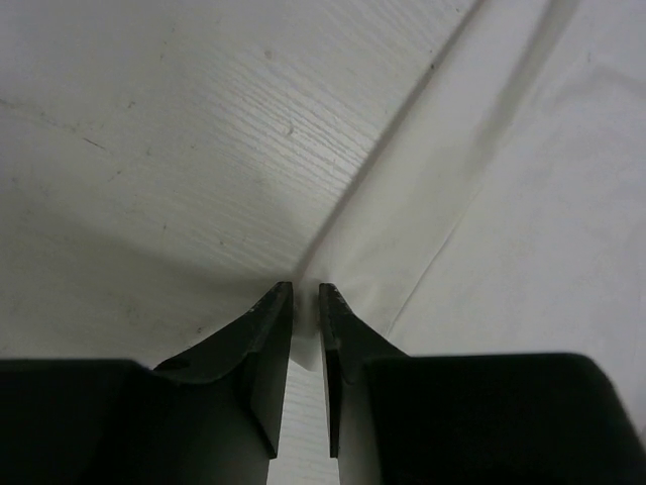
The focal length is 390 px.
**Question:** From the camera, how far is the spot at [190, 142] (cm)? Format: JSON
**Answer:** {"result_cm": 12.7}

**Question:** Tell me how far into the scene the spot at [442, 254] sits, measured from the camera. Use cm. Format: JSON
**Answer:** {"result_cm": 18.1}

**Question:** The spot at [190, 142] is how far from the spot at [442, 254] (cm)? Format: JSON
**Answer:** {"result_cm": 11.9}

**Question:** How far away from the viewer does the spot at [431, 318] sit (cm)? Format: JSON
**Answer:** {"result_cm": 18.9}

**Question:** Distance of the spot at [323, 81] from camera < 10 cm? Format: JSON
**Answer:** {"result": false}

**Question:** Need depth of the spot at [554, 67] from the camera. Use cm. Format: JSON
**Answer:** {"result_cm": 18.1}

